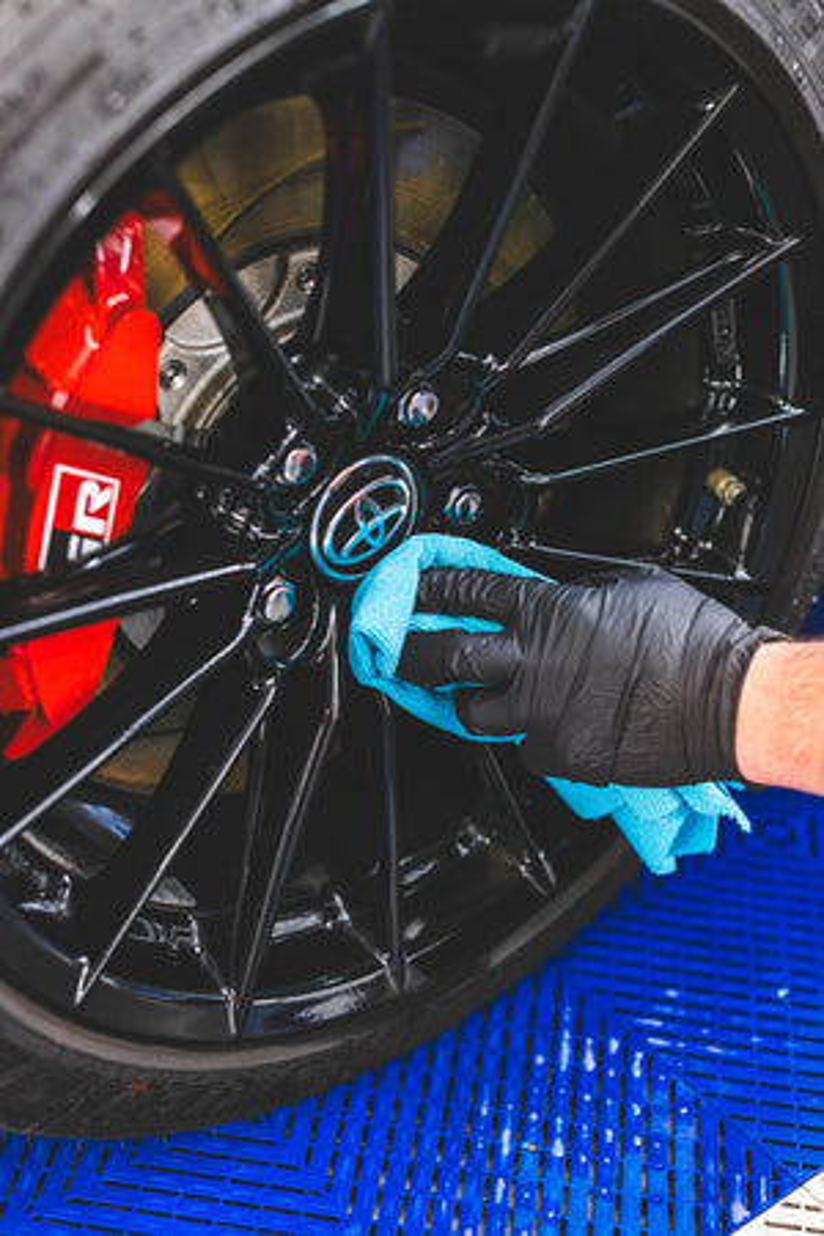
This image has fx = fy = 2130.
Prompt: Please verify whether the lens is less than 41 cm from the black nitrile glove.
Response: no

Prompt: Give me the range from the camera to the blue microfiber towel at <435, 707>.
Response: 104 cm

Prompt: How far away from the viewer does the wheel center cap sit?
Response: 98 cm

Prompt: Straight-line distance, the wheel center cap at <363, 517> to the blue microfiber towel at <435, 707>?
Response: 11 cm

Prompt: Need depth of the wheel spoke at <281, 822> from the camera.
Response: 100 cm

